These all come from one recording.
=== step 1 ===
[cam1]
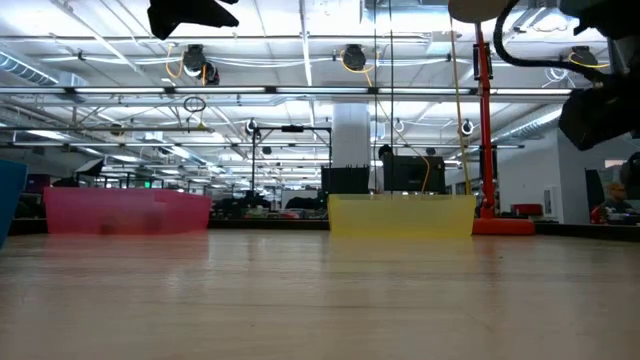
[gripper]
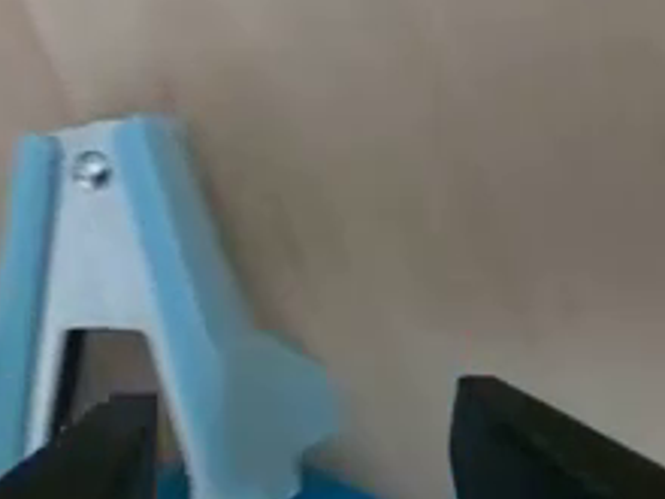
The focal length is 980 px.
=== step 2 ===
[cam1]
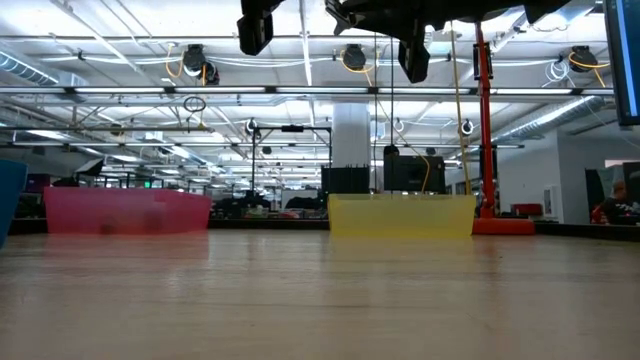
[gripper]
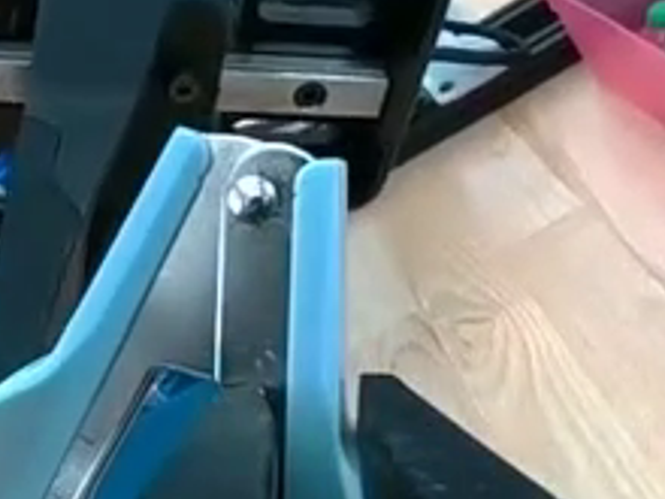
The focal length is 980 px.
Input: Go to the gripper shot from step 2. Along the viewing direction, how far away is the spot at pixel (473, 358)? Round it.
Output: 46 centimetres
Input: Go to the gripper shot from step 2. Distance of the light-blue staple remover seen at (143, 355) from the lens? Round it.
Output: 11 centimetres
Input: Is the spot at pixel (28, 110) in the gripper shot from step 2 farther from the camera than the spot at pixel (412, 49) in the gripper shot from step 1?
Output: yes
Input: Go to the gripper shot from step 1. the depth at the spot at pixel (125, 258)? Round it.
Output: 12 centimetres
